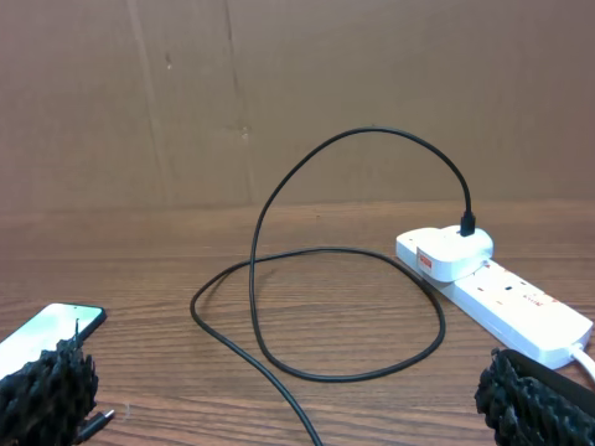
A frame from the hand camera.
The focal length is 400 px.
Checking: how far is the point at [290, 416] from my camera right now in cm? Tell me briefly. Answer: It's roughly 29.5 centimeters from the lens.
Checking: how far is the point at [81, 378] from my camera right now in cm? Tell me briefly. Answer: It's roughly 8.8 centimeters from the lens.
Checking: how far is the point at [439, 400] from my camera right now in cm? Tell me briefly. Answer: It's roughly 29.6 centimeters from the lens.
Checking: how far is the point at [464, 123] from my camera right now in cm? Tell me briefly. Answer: It's roughly 56.5 centimeters from the lens.
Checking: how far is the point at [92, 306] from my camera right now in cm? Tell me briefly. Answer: It's roughly 44.3 centimeters from the lens.
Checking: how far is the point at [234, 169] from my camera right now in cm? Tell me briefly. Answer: It's roughly 64.0 centimeters from the lens.
